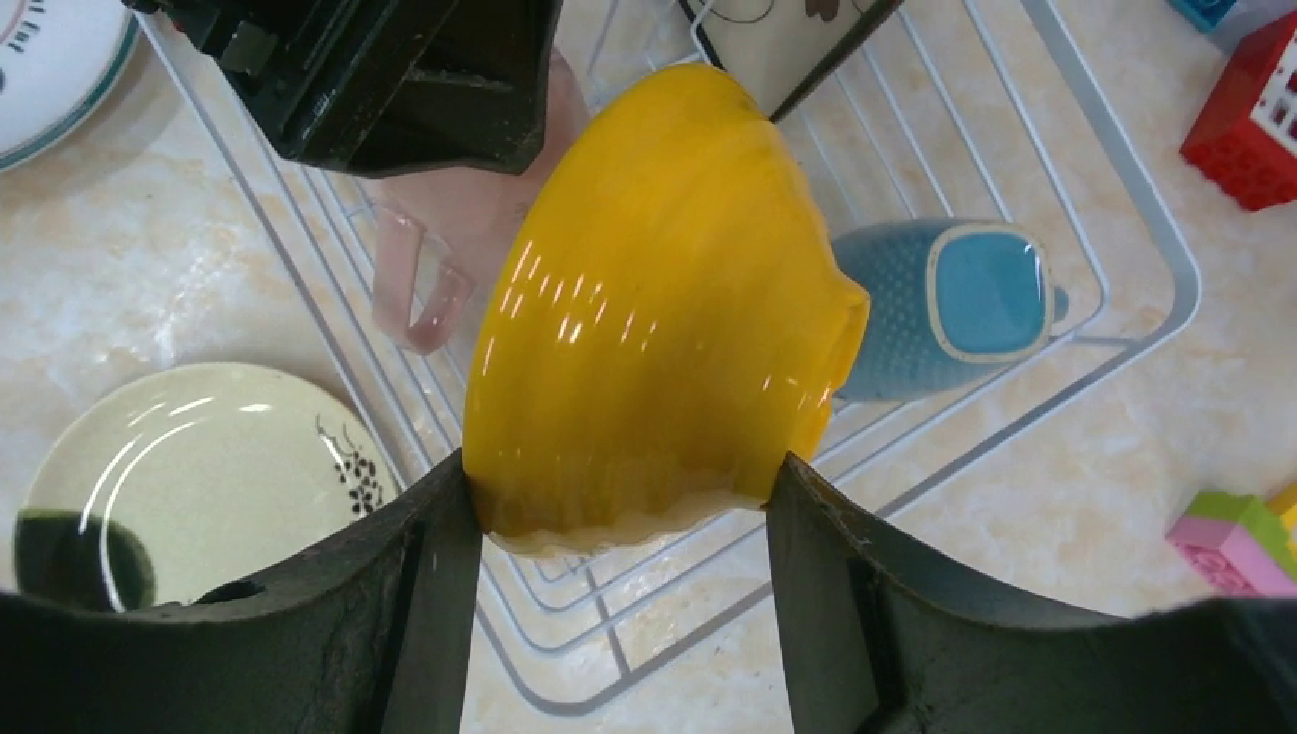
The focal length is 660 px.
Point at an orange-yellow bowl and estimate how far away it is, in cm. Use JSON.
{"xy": [673, 329], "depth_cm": 11.8}
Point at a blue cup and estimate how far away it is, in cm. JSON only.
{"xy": [952, 274], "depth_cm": 22.7}
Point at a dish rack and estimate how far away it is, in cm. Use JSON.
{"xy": [921, 138], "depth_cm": 37.5}
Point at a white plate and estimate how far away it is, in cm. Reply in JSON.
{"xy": [217, 457], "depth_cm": 29.6}
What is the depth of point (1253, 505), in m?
0.36
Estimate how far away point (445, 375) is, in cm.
32.1
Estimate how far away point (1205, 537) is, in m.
0.37
